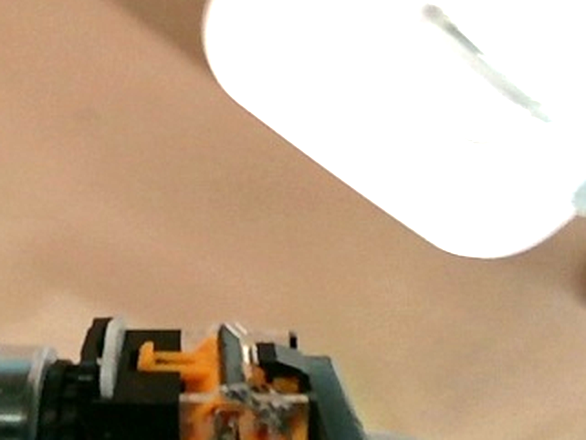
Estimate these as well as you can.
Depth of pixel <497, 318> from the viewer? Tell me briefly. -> Pixel <497, 318> sits 34.5 inches from the camera.
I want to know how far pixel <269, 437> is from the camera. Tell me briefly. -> Pixel <269, 437> is at a depth of 5.2 inches.
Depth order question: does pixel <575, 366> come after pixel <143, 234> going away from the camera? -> yes
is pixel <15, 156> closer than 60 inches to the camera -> yes
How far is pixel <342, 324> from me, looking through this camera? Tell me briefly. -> Along the camera's viewing axis, pixel <342, 324> is 32.3 inches out.
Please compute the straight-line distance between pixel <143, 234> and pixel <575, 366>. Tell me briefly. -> From pixel <143, 234> to pixel <575, 366> it is 23.4 inches.
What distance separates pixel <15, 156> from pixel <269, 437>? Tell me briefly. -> A straight line from pixel <15, 156> to pixel <269, 437> would be 20.7 inches long.
